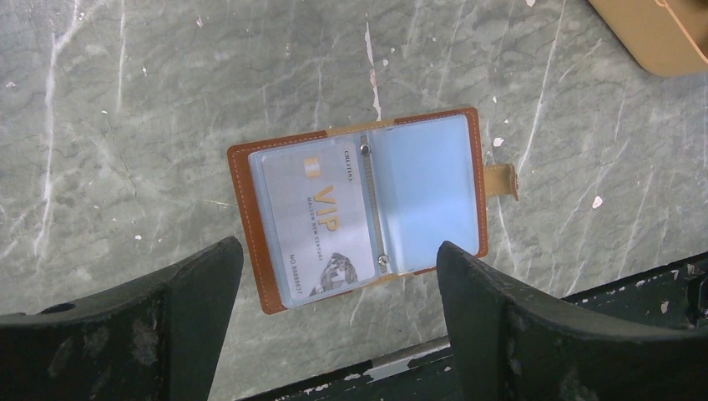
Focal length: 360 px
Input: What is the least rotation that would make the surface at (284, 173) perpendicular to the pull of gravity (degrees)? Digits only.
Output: 4
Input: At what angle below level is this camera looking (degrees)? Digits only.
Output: 72
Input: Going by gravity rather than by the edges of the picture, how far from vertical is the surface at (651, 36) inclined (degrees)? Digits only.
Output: 6
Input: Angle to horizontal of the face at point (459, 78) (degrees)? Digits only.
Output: 0
